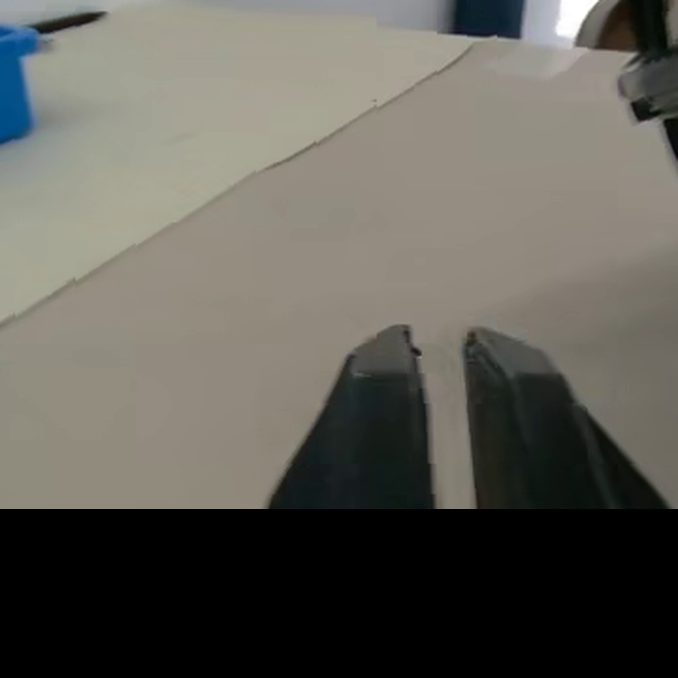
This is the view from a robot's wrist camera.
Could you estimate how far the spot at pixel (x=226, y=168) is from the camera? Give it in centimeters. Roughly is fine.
around 41 cm
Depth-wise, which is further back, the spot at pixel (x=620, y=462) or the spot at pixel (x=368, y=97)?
the spot at pixel (x=368, y=97)
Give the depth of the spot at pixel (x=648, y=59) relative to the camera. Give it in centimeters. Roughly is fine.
around 16 cm
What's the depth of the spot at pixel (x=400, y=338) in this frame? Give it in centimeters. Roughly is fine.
around 9 cm
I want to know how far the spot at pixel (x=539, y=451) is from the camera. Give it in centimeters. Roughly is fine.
around 7 cm
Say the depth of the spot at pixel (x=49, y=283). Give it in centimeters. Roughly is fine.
around 30 cm
